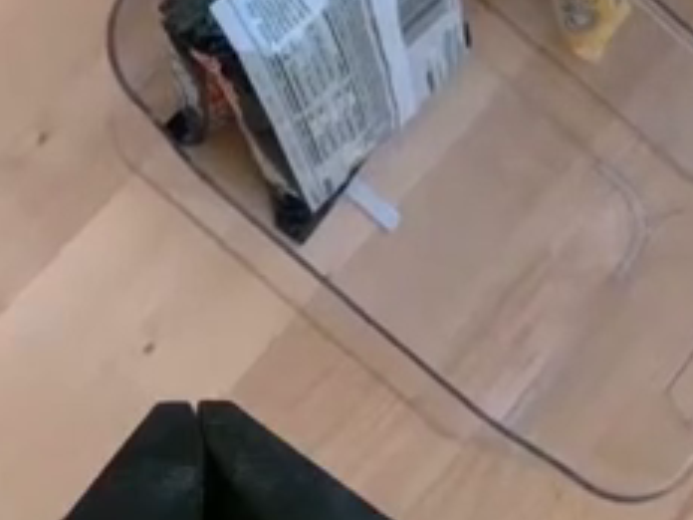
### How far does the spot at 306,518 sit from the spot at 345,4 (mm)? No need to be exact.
About 286mm.

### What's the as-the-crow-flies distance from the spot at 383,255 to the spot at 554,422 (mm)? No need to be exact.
About 107mm.

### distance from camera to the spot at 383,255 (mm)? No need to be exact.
About 444mm.

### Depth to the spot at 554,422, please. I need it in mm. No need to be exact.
About 461mm.

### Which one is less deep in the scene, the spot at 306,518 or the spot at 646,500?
The spot at 306,518.

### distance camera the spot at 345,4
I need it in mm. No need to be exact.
About 339mm.

